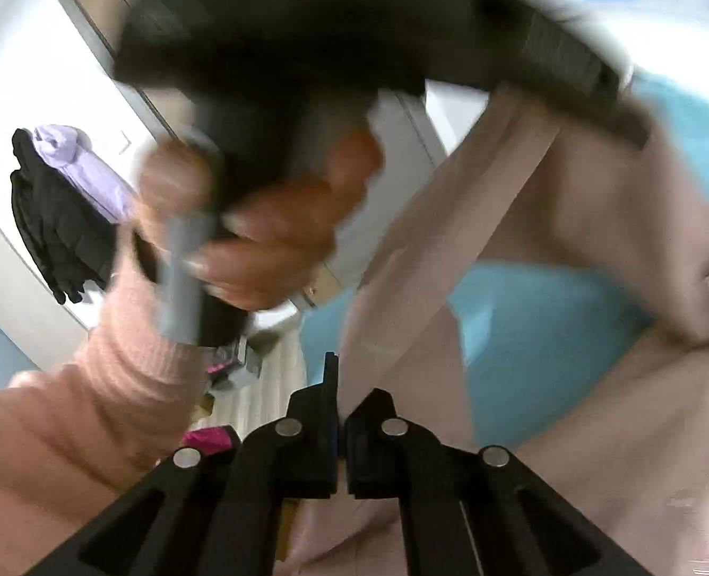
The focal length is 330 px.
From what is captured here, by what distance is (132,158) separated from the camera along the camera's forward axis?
1.188 m

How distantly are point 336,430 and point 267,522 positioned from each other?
0.035 meters

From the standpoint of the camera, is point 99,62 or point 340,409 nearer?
point 340,409

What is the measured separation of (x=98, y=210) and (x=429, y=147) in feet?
5.100

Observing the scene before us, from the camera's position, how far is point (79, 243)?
3.684ft

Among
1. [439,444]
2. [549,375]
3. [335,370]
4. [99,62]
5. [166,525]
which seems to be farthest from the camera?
[99,62]

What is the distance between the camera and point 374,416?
8.7cm

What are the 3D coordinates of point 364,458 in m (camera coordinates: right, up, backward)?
(0.003, -0.042, -0.073)

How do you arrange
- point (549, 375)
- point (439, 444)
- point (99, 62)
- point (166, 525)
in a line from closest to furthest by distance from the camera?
point (166, 525) → point (439, 444) → point (549, 375) → point (99, 62)

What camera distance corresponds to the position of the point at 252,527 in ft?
0.154

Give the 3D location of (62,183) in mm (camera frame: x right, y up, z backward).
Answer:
(-1368, 491, -1021)

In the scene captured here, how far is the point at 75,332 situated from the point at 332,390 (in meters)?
2.519

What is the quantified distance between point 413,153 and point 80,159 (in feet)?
5.153

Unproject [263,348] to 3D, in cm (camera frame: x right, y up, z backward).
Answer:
(-52.0, -35.2, -181.0)

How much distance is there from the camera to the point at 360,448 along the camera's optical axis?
0.076m

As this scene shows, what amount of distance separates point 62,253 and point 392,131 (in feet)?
5.512

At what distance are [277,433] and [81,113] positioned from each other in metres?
1.810

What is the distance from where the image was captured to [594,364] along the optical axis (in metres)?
0.160

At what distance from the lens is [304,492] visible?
6.7 centimetres

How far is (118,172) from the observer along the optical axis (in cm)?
120.0

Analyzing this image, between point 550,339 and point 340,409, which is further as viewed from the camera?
point 550,339

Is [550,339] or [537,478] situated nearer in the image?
[537,478]

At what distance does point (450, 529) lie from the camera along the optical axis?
47 mm
